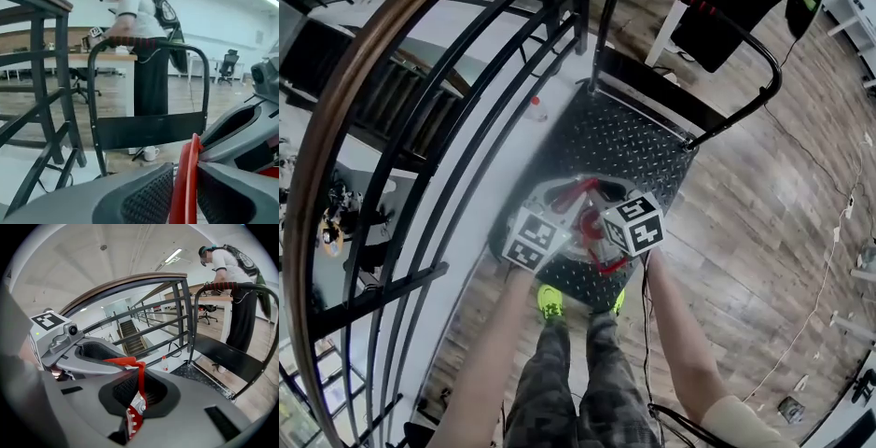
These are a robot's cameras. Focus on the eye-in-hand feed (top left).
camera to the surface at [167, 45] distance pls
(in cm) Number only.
51.8
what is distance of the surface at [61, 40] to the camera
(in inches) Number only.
23.7
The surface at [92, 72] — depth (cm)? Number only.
51.9
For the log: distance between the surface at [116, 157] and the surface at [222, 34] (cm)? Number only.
487.2
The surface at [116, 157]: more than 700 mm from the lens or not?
yes
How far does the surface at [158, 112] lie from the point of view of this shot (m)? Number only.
1.222
